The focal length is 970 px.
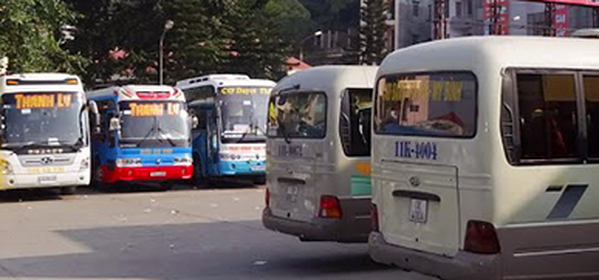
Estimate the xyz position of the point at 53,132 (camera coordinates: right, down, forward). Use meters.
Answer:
(-5.42, -0.17, 21.18)

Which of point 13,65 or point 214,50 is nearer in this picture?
point 13,65

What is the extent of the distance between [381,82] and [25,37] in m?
22.2

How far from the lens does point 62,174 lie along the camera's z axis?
69.3ft

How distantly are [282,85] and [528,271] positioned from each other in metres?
5.09

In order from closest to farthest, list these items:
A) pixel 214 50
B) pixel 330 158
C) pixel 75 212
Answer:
pixel 330 158, pixel 75 212, pixel 214 50

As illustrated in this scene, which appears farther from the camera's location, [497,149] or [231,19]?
[231,19]

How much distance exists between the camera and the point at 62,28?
4049cm

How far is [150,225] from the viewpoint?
645 inches

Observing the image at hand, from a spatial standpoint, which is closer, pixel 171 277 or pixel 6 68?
pixel 171 277

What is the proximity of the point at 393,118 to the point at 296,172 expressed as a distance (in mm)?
2571

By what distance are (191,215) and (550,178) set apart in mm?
10700

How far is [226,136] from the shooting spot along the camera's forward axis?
2427cm

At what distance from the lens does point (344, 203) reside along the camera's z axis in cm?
1075

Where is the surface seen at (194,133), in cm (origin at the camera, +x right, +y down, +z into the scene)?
(-287, -17, 2631)

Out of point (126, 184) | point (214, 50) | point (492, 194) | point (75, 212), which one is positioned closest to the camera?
point (492, 194)

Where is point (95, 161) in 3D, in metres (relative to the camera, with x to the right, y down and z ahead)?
(-5.42, 0.57, 25.61)

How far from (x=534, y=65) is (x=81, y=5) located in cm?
4019

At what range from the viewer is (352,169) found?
1084cm

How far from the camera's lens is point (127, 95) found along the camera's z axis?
2396cm

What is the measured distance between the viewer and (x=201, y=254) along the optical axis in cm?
1281

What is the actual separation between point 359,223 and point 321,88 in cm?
165

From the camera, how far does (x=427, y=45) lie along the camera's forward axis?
8808 millimetres
